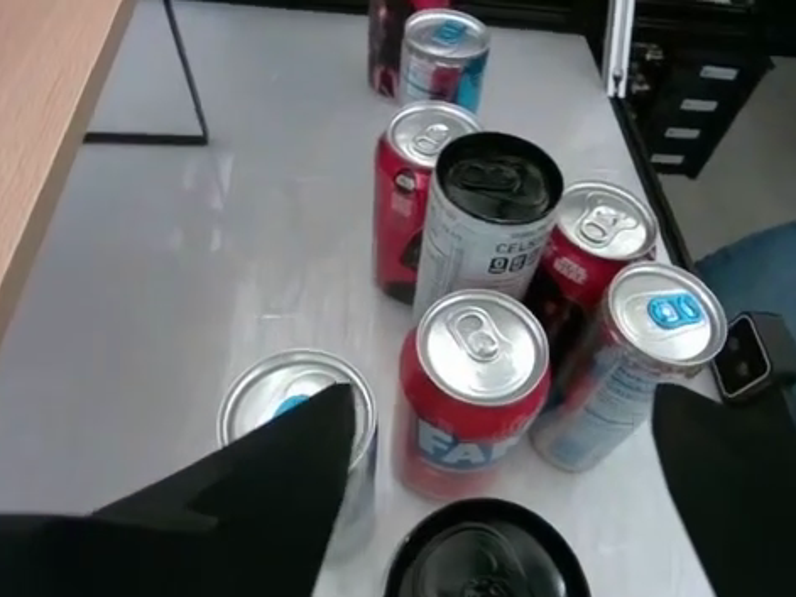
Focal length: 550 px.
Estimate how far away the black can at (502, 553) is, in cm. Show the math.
Real span ≈ 4.8 cm
Edges: (397, 553), (573, 553)
Apparent span = 573 - 397 = 176 px
Depth = focal length × real span / apparent span = 550 × 4.8 / 176 = 15.0 cm
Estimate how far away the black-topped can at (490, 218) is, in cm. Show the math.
Real span ≈ 6.9 cm
Edges: (481, 288), (503, 134)
Apparent span = √((503 - 481)² + (288 - 134)²) = 156 px
Depth = focal length × real span / apparent span = 550 × 6.9 / 156 = 24.3 cm
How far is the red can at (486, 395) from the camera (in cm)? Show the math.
Real span ≈ 5.9 cm
Edges: (399, 391), (544, 399)
Apparent span = √((544 - 399)² + (399 - 391)²) = 145 px
Depth = focal length × real span / apparent span = 550 × 5.9 / 145 = 22.4 cm
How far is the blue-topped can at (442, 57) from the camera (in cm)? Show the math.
Real span ≈ 5.0 cm
Edges: (403, 53), (485, 63)
Apparent span = √((485 - 403)² + (63 - 53)²) = 83 px
Depth = focal length × real span / apparent span = 550 × 5.0 / 83 = 33.1 cm
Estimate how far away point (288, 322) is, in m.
0.356
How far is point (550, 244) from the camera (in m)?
0.267
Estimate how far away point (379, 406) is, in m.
0.332
